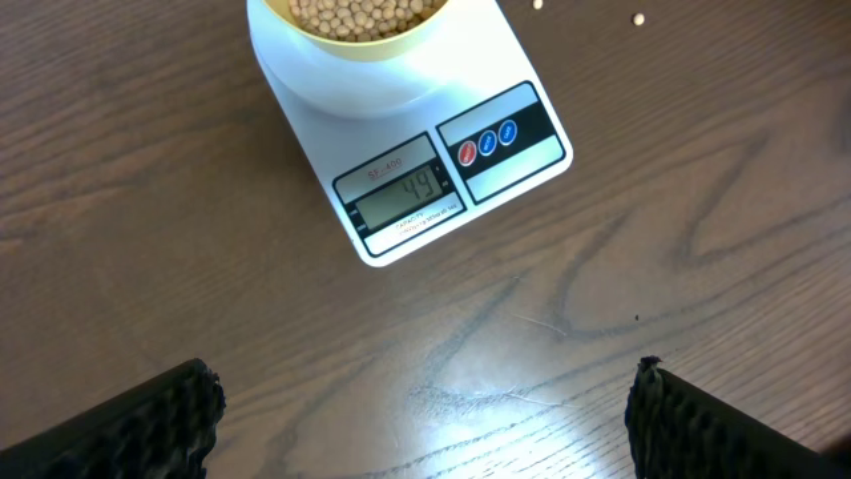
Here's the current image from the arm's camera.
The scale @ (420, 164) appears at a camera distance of 26.9 cm.
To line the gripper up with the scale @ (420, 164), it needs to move 0.5 cm left.
